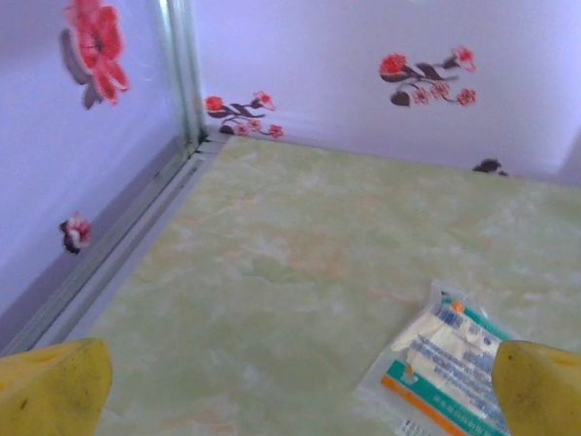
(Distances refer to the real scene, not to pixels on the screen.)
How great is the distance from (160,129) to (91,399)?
453mm

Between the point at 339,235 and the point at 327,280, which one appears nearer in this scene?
the point at 327,280

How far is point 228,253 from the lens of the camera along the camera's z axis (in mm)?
361

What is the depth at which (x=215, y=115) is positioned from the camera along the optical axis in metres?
0.546

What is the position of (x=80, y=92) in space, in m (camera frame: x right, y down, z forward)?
(-0.197, -0.118, 0.360)

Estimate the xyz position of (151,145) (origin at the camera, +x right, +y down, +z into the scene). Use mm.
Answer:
(-175, -91, 484)

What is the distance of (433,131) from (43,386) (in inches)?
19.05

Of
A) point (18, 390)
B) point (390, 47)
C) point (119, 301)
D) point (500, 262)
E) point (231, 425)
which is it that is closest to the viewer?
point (18, 390)

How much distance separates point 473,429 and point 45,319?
0.333 m

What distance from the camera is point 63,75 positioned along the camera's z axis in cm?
33.7

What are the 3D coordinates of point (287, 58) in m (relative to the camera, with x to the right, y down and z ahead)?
(-0.003, -0.195, 0.468)

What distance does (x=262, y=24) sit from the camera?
450 mm

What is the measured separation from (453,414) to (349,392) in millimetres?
68

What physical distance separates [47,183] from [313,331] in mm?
266

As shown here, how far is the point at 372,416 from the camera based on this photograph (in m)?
0.251

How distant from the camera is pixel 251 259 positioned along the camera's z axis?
0.355 metres

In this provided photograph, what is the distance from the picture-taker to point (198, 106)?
21.08 inches

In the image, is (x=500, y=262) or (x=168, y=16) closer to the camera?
(x=500, y=262)

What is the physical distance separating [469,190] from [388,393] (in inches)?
10.71

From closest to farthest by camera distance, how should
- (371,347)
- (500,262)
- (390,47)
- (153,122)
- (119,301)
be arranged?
(371,347) → (119,301) → (500,262) → (390,47) → (153,122)

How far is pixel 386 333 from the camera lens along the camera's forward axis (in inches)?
11.74

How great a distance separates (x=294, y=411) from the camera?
0.253 meters

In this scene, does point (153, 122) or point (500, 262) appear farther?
point (153, 122)
